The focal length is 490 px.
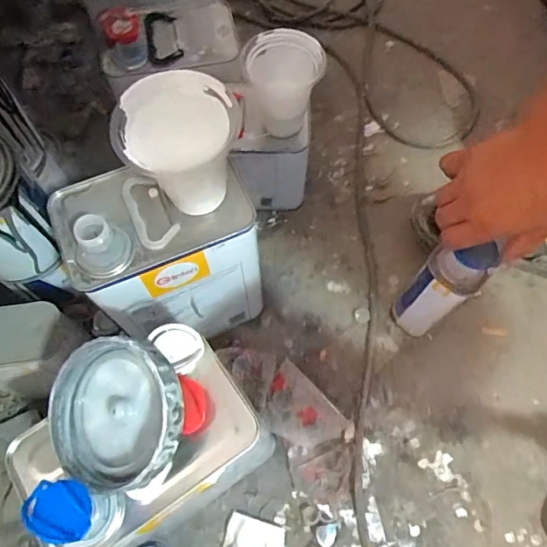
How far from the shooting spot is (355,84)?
2.777 feet

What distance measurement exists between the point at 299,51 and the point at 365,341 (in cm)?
36.3

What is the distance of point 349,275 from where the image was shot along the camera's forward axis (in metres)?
0.70

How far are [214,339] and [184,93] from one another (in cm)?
35.6

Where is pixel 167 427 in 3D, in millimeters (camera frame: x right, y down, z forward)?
(-66, 96, 308)

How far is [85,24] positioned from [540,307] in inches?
34.83

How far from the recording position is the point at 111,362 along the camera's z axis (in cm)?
35.2

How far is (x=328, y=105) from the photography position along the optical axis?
829 millimetres

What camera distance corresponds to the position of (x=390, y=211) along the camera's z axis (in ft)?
2.43

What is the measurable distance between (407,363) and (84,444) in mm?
423

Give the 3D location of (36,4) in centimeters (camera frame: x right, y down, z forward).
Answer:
(-42.4, -48.0, 88.3)

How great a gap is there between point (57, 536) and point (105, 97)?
74.1 cm

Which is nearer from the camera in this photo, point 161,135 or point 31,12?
point 161,135

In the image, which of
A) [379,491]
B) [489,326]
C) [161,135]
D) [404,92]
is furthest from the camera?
[404,92]

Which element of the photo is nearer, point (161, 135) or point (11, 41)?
point (161, 135)

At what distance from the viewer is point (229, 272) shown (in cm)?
49.4

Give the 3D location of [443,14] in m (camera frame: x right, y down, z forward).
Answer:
(0.321, -0.489, 0.932)

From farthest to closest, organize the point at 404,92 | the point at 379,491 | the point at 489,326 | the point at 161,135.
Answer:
the point at 404,92 → the point at 489,326 → the point at 379,491 → the point at 161,135

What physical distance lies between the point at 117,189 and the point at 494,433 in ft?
1.70

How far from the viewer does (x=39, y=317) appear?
488mm

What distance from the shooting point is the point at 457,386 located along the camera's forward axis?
62.3 centimetres

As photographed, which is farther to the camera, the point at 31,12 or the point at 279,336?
the point at 31,12

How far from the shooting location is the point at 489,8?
93.9 centimetres
